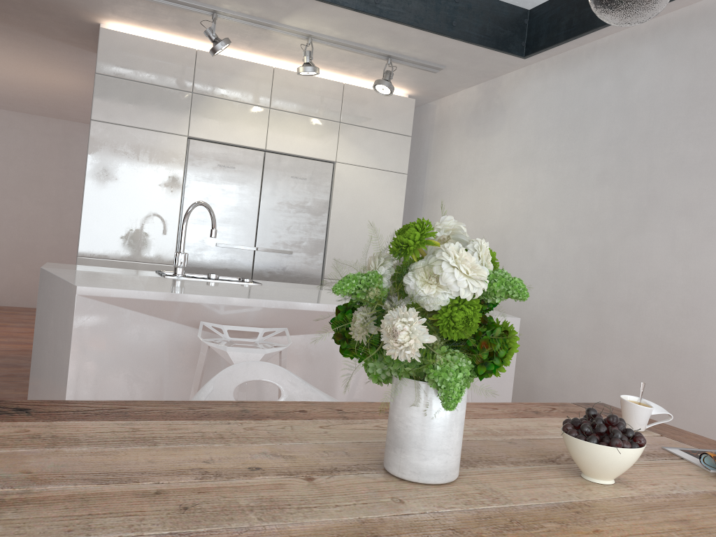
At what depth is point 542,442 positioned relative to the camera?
1.35 meters

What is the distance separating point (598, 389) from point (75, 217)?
7.21m

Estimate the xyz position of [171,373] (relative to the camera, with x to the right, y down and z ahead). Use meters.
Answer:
(-0.79, 0.45, 2.62)

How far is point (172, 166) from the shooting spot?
4351mm

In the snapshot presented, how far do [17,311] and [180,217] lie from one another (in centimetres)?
446

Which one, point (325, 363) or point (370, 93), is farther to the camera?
point (370, 93)

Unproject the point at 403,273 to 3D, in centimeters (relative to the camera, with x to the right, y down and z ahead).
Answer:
(7, 1, 95)

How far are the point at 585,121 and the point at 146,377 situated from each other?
2.79 metres

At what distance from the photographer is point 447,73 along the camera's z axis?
4.52 m

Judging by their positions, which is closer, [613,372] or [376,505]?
[376,505]

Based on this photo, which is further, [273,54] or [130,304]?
[273,54]

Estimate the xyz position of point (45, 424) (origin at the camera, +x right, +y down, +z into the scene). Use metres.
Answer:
(-0.56, 0.28, 1.11)

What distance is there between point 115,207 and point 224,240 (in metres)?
0.78

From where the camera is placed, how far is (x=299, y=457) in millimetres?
1084

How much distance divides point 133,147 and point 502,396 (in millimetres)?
2914

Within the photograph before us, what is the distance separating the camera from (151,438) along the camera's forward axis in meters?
1.10

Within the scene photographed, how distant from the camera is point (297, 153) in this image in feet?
15.4

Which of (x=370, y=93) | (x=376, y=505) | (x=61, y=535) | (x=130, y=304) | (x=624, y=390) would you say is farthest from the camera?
(x=370, y=93)

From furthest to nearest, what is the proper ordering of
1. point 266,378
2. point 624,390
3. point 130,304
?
point 624,390 > point 130,304 > point 266,378

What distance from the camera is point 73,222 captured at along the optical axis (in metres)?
8.30

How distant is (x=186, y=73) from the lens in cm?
435

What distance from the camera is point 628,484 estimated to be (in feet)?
3.70

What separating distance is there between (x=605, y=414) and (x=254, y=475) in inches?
44.6
